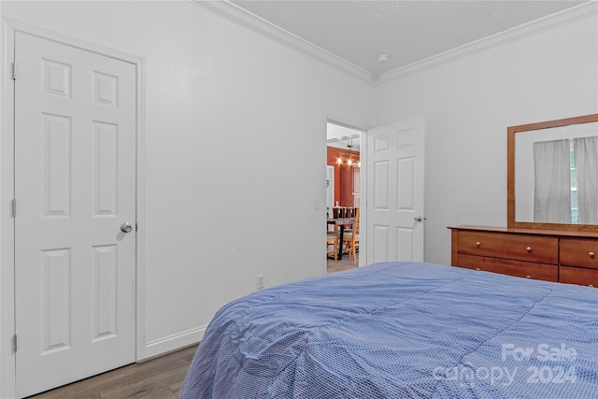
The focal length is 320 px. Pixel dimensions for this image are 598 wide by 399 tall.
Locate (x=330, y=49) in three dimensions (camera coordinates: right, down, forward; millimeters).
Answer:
(337, -1610, 3455)

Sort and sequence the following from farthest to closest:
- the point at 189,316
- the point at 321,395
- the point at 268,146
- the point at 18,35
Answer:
the point at 268,146 > the point at 189,316 > the point at 18,35 > the point at 321,395

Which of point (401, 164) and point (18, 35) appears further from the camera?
point (401, 164)

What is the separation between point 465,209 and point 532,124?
3.27 feet

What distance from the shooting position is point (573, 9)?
271 cm

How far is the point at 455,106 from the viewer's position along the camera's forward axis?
351 cm

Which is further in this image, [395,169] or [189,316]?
[395,169]

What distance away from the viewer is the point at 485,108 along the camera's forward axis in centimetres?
329

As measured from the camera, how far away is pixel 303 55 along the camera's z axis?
3.36 meters

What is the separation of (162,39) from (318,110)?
1.69 metres

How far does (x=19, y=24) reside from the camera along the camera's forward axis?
1787 mm

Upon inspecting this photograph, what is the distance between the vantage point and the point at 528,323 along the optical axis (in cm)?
95

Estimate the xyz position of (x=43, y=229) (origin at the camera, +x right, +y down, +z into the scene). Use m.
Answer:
(-1.49, 0.17, 1.87)

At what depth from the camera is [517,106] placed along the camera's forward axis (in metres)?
3.07

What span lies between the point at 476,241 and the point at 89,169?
302cm

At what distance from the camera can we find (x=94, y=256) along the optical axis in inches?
80.8

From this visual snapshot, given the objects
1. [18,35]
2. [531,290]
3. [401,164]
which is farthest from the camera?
[401,164]

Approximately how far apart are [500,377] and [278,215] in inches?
99.9

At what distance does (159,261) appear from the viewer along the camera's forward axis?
232 centimetres

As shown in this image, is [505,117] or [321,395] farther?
[505,117]

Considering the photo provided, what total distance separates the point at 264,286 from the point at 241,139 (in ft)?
4.44

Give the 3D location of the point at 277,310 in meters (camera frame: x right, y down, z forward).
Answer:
(-0.07, 0.37, 1.07)

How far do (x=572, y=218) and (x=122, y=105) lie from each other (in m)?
3.58
